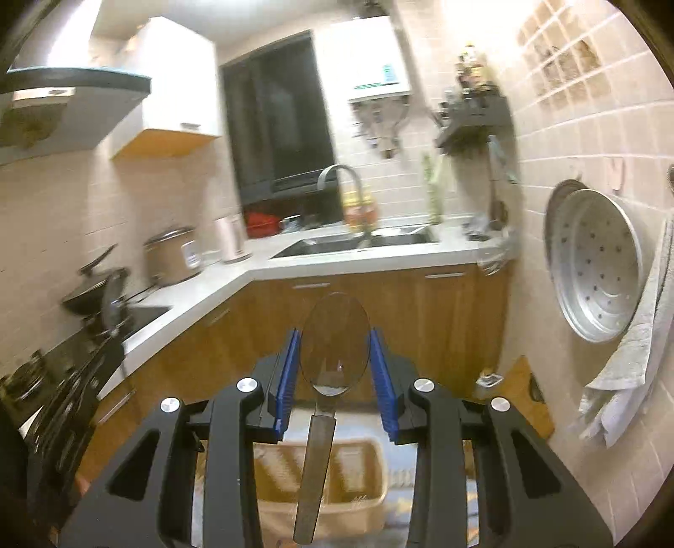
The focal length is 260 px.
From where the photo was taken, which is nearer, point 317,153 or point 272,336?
point 272,336

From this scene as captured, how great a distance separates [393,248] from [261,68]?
1502 mm

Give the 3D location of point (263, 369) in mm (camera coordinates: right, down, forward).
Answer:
(-27, 35, 88)

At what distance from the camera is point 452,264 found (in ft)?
2.755

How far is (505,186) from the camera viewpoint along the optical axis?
0.661 m

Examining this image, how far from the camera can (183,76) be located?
2.688ft

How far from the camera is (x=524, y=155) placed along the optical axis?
551 mm

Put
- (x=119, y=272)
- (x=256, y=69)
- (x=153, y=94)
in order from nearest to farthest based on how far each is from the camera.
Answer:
(x=119, y=272)
(x=153, y=94)
(x=256, y=69)

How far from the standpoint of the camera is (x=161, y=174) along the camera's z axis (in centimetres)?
113.9

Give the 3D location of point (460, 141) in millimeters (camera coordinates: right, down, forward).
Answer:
(487, -523, 843)

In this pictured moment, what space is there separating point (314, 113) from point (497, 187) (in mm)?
1156

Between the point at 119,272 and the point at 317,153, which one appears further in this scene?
the point at 317,153

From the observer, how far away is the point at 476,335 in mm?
919

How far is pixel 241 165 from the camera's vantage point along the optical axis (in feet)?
5.128

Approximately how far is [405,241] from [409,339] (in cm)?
41.1

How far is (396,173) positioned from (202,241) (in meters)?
1.200

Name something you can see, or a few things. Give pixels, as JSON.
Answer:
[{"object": "perforated steamer tray", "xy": [597, 269]}]

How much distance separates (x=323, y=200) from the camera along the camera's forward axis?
59.30 inches
